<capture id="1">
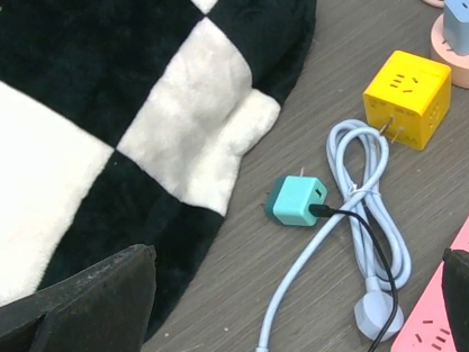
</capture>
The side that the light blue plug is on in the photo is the right.
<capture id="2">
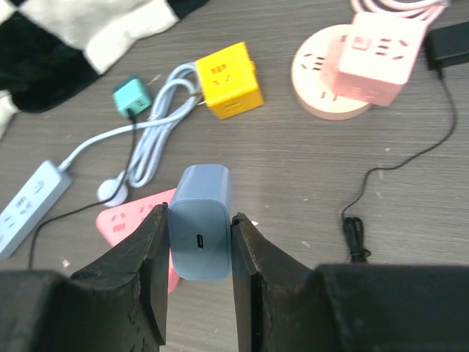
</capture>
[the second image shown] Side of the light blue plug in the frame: left.
